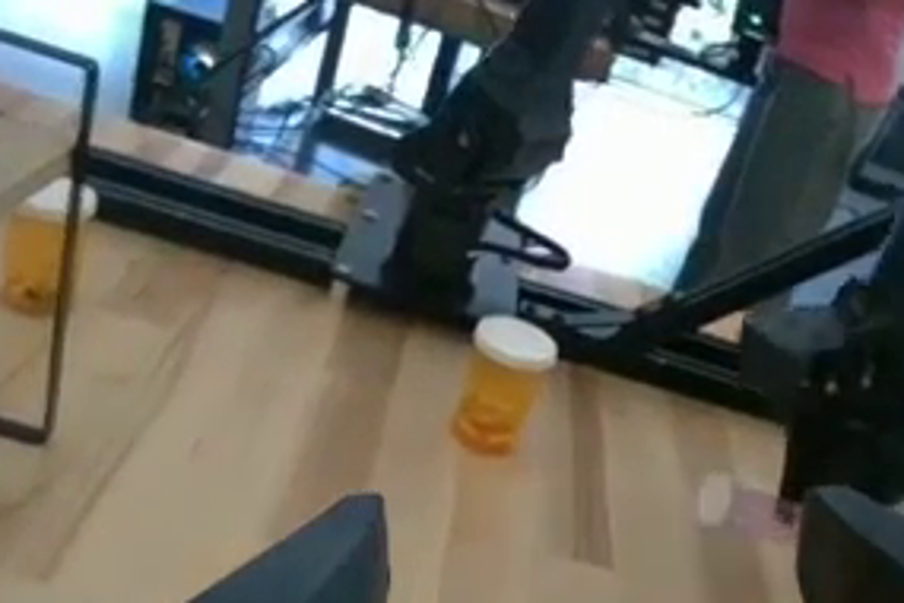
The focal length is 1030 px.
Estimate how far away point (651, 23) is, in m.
2.268
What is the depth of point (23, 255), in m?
0.552
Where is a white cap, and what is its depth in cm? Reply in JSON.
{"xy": [512, 344], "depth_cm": 56.6}
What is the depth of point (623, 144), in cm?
331.2
